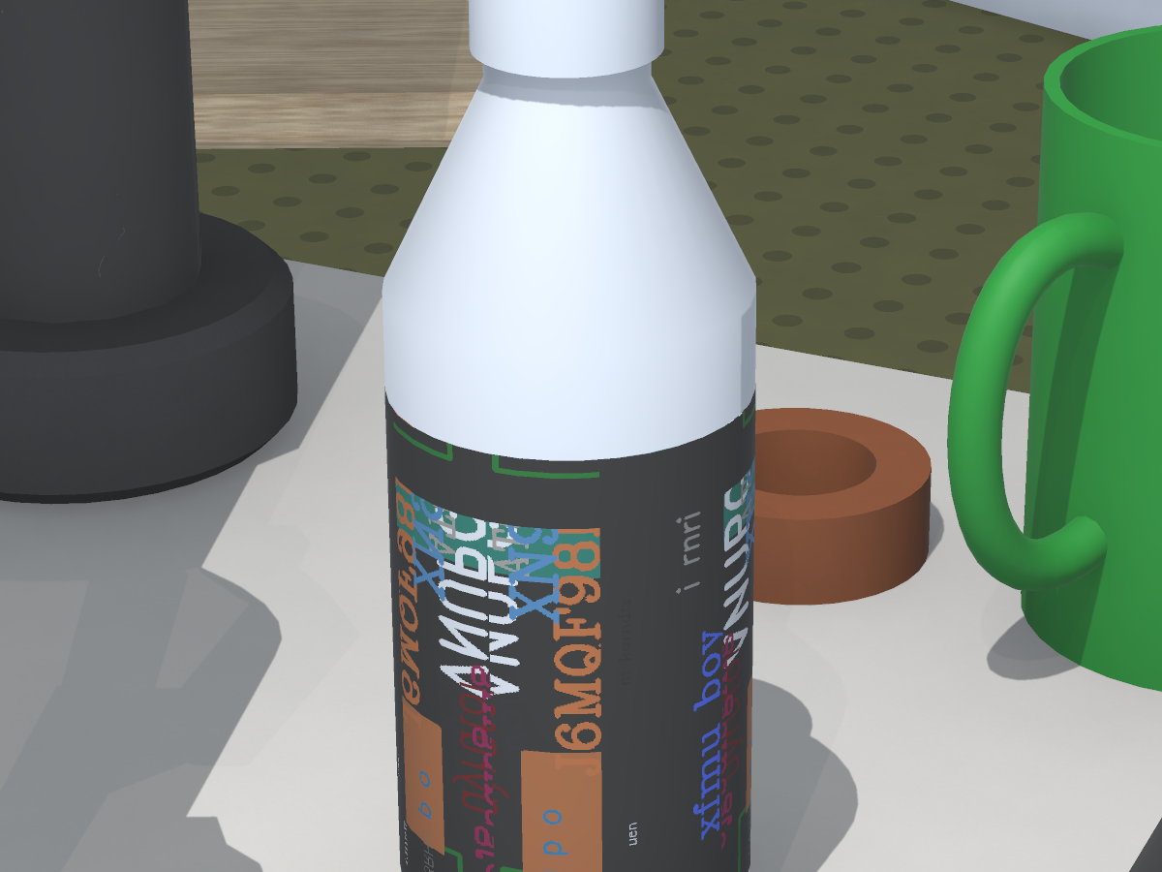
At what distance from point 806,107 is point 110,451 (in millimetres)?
2533

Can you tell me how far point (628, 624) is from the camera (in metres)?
0.59

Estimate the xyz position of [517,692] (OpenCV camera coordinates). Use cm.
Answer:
(-1.0, 4.0, 59.8)

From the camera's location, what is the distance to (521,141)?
0.57 meters

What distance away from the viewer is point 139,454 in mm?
801

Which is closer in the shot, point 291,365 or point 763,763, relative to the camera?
point 763,763

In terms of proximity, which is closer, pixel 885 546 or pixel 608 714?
pixel 608 714

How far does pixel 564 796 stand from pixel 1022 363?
220.8 centimetres

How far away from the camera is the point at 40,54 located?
78.1 cm

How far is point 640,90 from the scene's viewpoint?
0.58m

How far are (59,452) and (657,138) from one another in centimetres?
25.3

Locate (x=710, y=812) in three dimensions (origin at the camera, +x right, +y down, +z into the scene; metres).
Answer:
(0.021, 0.061, 0.617)

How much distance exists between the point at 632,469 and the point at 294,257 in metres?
2.42

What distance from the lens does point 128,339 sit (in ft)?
2.62

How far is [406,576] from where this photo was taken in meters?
0.61

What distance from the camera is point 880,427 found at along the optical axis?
2.598ft
